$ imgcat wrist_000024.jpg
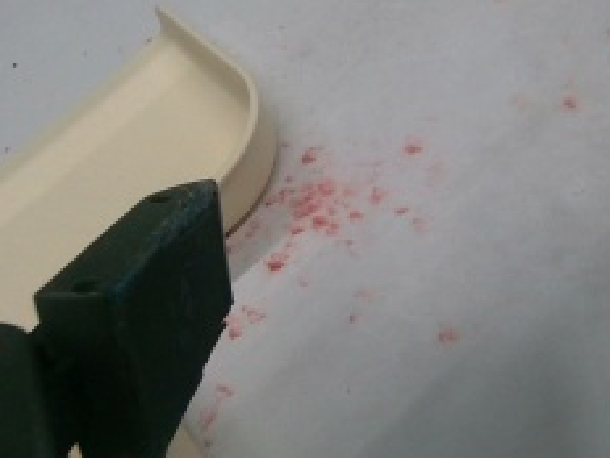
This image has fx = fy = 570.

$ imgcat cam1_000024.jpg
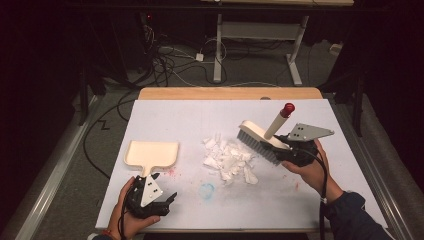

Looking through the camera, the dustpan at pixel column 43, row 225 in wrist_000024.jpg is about 20.1 cm away.
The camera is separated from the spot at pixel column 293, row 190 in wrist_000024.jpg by 16.8 cm.
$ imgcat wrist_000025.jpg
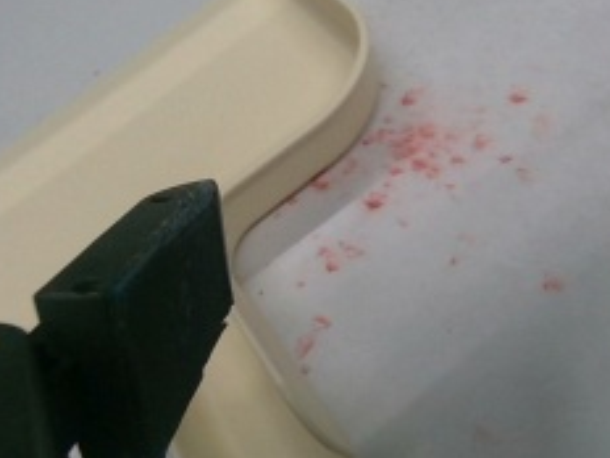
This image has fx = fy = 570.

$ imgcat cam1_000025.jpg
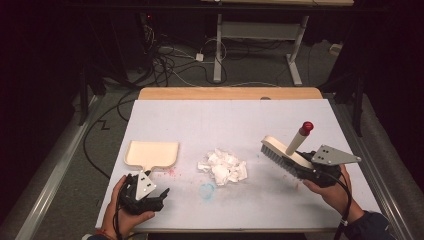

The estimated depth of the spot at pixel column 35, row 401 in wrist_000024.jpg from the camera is 6.5 cm.
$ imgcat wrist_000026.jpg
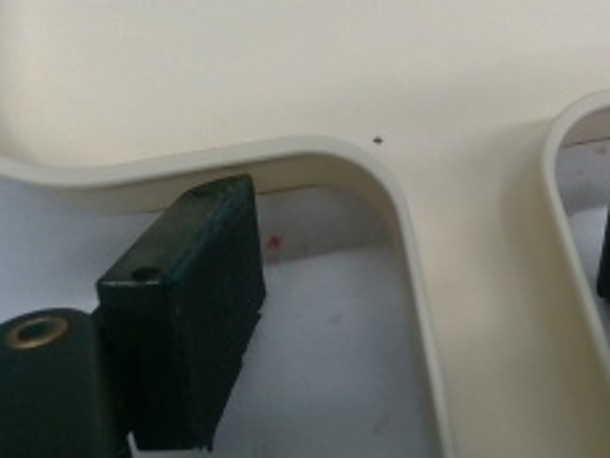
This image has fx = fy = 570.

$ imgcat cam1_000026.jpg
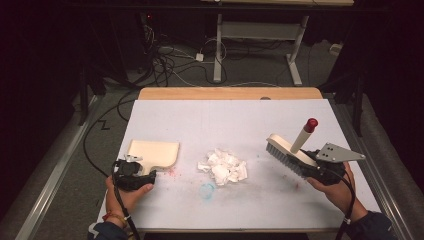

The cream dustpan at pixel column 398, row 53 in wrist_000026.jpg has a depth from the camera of 11.4 cm.
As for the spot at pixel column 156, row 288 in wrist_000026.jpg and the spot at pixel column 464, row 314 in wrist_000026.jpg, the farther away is the spot at pixel column 464, row 314 in wrist_000026.jpg.
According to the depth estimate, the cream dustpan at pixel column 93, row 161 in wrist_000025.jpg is 20.3 cm from the camera.
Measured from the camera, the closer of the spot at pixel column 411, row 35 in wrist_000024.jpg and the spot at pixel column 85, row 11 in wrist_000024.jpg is the spot at pixel column 411, row 35 in wrist_000024.jpg.
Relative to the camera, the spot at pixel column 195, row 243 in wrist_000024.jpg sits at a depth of 9.7 cm.
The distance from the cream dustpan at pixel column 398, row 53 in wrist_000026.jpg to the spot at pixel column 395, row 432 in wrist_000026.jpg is 7.2 cm.
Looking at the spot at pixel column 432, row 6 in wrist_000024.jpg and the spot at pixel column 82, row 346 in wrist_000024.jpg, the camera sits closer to the spot at pixel column 82, row 346 in wrist_000024.jpg.
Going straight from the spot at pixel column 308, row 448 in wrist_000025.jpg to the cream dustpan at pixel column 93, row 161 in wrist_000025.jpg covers 12.6 cm.
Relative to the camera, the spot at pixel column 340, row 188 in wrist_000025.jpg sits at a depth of 15.9 cm.
